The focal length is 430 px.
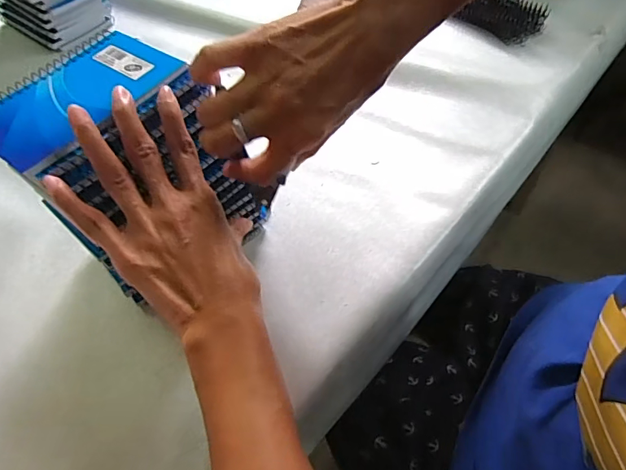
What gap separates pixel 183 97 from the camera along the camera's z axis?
326 millimetres

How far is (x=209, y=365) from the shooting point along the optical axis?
0.252 metres

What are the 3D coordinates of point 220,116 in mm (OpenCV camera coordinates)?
(-54, -71, 265)

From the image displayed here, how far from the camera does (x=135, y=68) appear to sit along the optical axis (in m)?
0.331

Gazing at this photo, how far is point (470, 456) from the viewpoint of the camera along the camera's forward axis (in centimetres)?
37.8

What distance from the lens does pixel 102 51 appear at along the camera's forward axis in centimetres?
34.5

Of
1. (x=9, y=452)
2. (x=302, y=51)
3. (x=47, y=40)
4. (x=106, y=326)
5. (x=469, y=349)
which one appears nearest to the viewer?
(x=302, y=51)

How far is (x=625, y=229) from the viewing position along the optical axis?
1410 mm

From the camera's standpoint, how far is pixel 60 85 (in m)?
0.328

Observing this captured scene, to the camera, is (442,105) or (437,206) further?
(442,105)

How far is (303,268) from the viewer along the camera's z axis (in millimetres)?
386

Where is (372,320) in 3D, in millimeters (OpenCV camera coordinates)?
(49, 70, 354)

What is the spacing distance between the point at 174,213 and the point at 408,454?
0.313m

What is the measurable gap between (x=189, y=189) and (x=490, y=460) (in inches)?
12.56

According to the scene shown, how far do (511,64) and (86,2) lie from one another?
22.32 inches

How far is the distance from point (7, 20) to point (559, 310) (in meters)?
0.821

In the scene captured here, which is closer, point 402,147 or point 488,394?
point 488,394

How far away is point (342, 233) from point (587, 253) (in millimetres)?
1384

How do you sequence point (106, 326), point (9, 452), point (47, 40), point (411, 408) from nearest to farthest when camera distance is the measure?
point (9, 452) < point (106, 326) < point (411, 408) < point (47, 40)

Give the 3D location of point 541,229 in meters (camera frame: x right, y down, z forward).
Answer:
(0.813, -0.019, 1.488)

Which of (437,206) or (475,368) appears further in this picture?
(475,368)

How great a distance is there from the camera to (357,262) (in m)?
0.383
